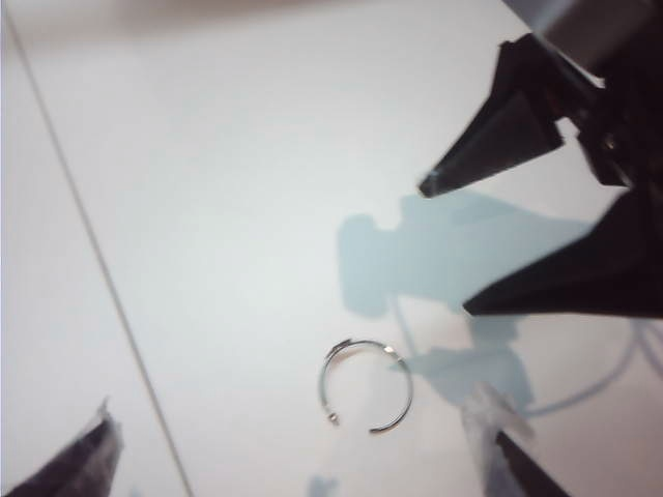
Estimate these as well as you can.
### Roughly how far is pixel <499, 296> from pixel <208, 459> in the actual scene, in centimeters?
Looks like 17.1 centimeters.

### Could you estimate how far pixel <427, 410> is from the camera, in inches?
I'd say 10.8 inches.

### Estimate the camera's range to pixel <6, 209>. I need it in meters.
Around 0.327 meters.

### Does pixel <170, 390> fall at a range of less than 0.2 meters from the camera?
No

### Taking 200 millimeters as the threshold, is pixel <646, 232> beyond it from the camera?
No

